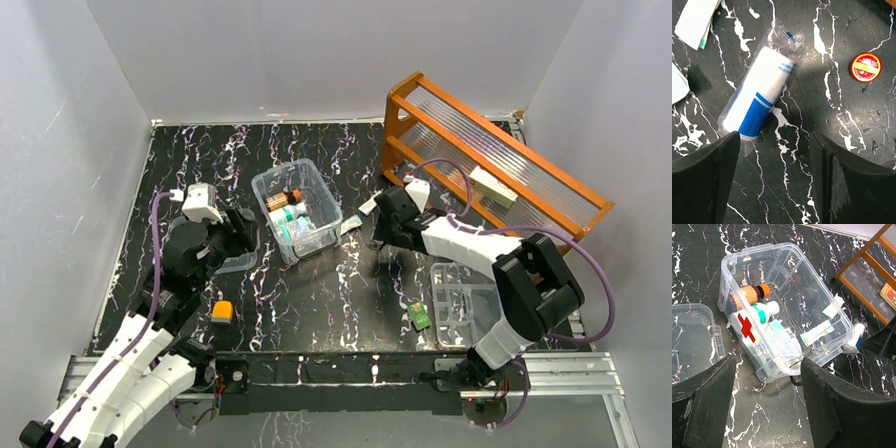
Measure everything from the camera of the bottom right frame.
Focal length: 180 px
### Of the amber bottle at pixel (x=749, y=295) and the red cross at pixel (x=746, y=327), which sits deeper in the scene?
Looks like the amber bottle.

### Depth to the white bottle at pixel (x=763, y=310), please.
About 36.4 cm from the camera.

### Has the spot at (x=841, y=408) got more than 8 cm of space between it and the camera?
No

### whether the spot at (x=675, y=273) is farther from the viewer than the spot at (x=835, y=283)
No

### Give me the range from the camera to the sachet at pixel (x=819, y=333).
The camera is 40.1 cm from the sachet at pixel (x=819, y=333).

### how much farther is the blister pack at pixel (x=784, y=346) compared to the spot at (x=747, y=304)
About 9.0 cm further away.

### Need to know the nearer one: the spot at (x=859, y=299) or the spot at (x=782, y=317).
The spot at (x=782, y=317), it seems.

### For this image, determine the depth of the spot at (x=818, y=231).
Estimated at 61.7 cm.

